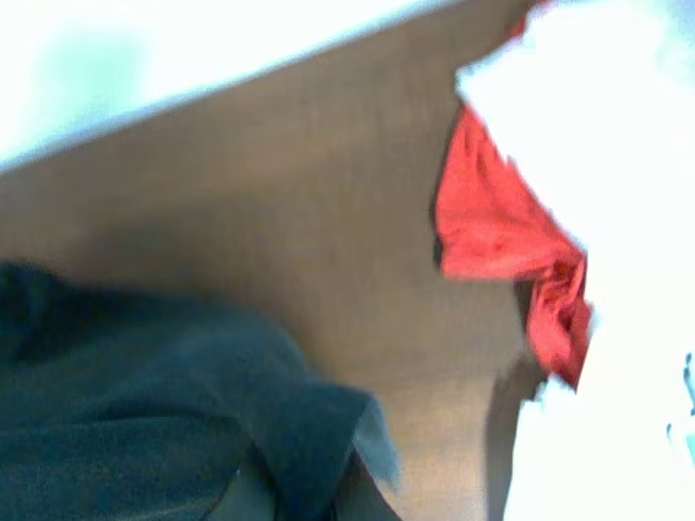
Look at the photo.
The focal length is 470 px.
camera-to-pixel (58, 90) distance (centimeters) = 53.1
depth order pixel (187, 206) vs pixel (650, 445) - farther = pixel (187, 206)
pixel (685, 327) z distance from camera (centimeters) = 44.1
pixel (521, 100) camera range (centimeters) = 50.2
direct distance pixel (187, 206)–pixel (58, 90) (centimeters) = 20.6
pixel (248, 213) camera range (centimeters) = 55.7
range to pixel (51, 175) (centimeters) = 63.0
